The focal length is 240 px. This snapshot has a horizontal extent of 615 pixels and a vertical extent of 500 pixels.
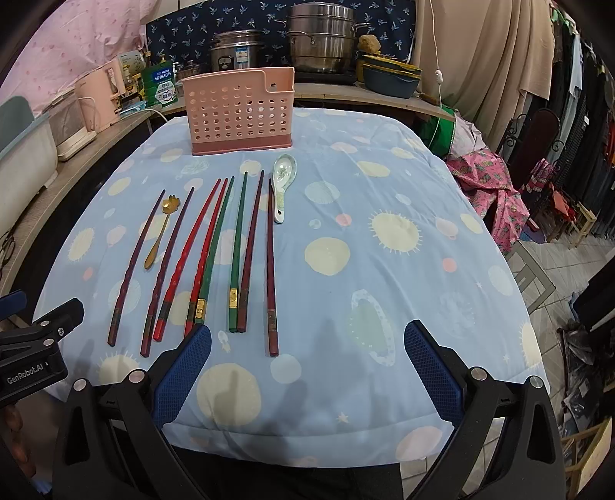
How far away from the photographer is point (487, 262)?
249mm

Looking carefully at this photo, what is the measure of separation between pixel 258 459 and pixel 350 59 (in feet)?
3.75

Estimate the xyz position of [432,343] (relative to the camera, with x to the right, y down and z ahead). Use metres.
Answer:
(0.052, 0.036, 0.086)

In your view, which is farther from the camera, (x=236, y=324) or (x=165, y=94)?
(x=165, y=94)

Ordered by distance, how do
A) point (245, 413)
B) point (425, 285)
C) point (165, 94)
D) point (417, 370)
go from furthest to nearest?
1. point (165, 94)
2. point (425, 285)
3. point (245, 413)
4. point (417, 370)

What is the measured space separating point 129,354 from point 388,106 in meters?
0.92

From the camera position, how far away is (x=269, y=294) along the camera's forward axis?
8.25 inches

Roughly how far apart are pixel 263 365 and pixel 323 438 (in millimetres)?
74

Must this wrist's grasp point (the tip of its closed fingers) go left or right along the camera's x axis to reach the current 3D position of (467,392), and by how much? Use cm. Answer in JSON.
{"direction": "right", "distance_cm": 5.4}

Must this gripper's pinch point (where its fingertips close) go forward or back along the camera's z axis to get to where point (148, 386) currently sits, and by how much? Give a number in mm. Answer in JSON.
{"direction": "back", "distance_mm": 69}

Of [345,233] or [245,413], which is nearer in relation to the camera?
[245,413]

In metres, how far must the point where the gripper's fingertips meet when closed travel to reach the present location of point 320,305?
0.08

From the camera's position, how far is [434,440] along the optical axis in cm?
13.1

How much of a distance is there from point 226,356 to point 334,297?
0.11 m

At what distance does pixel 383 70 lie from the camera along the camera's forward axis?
60.8 centimetres

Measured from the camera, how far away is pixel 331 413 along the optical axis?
15.0 cm

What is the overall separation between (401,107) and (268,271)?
0.75 m

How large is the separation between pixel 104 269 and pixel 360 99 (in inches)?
31.09

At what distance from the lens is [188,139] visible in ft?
1.34

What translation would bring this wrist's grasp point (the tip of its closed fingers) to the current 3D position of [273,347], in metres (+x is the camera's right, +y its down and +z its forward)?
(-0.029, 0.034, 0.048)

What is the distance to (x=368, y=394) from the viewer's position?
0.16 m

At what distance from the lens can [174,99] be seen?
63.3 cm

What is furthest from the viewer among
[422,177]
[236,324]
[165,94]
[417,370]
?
[165,94]

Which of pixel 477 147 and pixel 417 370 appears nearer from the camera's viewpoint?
pixel 417 370

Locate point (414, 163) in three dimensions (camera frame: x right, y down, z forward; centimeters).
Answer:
(19.5, -17.6, 38.6)

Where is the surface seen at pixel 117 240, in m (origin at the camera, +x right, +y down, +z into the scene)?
(-0.253, -0.024, 0.240)

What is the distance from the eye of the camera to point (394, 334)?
19.2 cm
